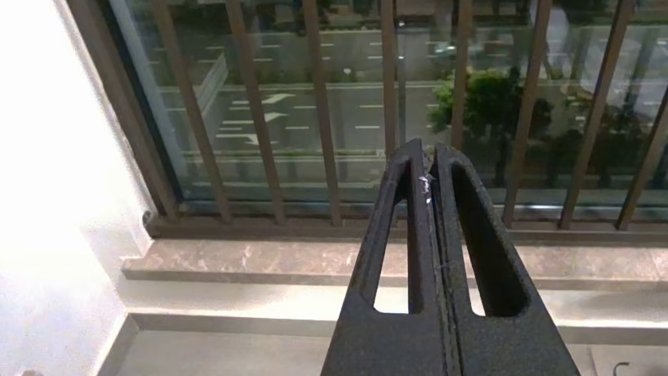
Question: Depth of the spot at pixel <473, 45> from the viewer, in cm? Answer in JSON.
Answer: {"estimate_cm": 86.7}

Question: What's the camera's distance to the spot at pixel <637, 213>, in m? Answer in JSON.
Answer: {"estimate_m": 1.082}

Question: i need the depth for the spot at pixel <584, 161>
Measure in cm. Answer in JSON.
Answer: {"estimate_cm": 99.0}

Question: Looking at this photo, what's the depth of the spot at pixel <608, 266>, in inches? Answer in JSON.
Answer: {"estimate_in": 42.3}

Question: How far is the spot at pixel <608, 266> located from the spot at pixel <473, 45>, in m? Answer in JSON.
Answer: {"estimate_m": 0.585}

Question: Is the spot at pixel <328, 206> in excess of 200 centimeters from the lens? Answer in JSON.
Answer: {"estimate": false}

